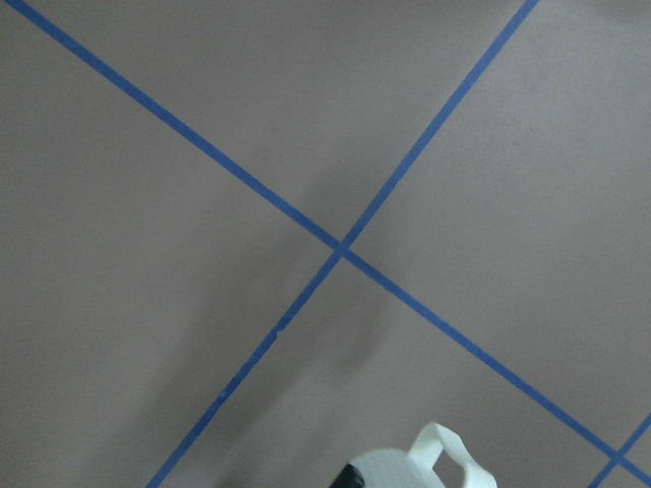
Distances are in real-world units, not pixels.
distance between the spot at pixel (x=235, y=307) and the spot at pixel (x=59, y=367): 6.7 inches.
camera range to the spot at pixel (x=235, y=307): 17.7 inches.
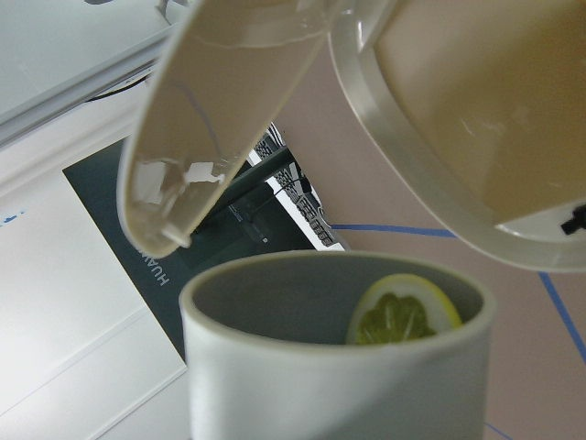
distance between the spot at pixel (x=115, y=423) and the spot at pixel (x=5, y=240): 47.0 inches.
camera range to the spot at pixel (x=365, y=266): 6.2 inches.
